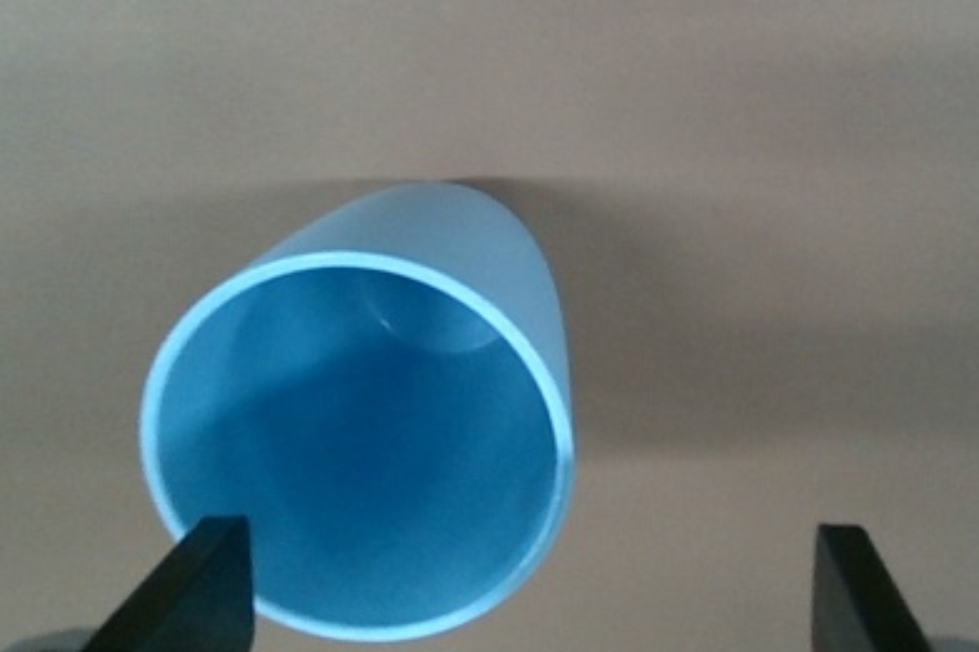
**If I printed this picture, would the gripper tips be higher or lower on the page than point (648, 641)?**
Higher.

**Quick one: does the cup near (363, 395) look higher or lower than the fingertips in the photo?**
Higher.

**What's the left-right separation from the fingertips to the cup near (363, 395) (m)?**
Left 0.051 m.

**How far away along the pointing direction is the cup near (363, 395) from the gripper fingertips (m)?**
0.088 m.

